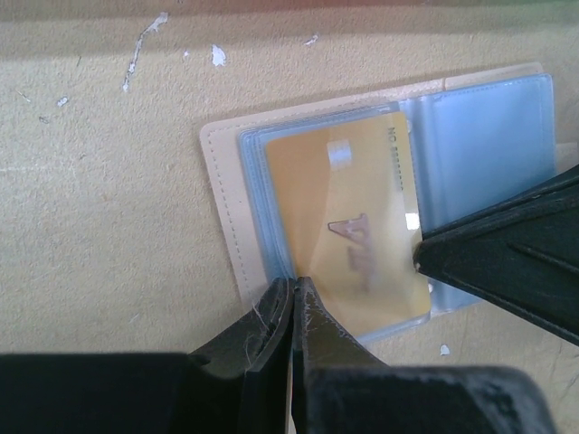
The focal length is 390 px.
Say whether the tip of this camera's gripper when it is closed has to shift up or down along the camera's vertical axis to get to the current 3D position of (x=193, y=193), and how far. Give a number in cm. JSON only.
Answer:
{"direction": "up", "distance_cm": 3.5}

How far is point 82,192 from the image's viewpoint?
0.443ft

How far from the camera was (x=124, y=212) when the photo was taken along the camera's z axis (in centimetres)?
13.9

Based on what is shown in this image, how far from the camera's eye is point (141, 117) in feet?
0.450

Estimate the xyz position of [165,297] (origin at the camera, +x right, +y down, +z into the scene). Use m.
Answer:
(-0.046, 0.030, 0.146)

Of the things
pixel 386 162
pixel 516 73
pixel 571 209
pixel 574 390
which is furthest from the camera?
pixel 574 390

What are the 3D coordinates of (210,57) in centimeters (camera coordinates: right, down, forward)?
(-2.8, -5.7, 14.1)

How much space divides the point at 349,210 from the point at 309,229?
0.057ft

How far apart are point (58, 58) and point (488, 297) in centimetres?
17.0

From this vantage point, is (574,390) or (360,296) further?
(574,390)

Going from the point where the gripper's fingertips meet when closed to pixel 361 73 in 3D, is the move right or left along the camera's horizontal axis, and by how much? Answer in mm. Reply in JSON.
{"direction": "right", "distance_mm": 27}

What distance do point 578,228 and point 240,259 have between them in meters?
0.121

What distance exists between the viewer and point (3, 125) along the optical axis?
0.127m

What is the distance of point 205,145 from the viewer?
0.143 metres

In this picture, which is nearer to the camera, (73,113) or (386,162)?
(73,113)

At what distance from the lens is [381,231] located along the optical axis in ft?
0.507

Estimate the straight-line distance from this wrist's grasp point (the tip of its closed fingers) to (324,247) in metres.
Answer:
0.019

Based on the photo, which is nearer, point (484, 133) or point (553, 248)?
point (553, 248)

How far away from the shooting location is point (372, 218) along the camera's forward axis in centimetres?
15.3

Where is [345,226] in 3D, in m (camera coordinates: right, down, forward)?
(0.022, 0.004, 0.152)

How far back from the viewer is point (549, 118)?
17.7cm

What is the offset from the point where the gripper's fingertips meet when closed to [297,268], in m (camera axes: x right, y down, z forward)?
(0.001, -0.006, 0.004)

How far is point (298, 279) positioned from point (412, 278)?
0.054m

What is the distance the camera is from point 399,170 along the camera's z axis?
154mm

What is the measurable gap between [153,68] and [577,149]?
20.5 centimetres

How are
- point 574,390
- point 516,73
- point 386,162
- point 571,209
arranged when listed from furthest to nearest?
point 574,390
point 516,73
point 386,162
point 571,209

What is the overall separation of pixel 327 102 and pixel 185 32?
0.057 meters
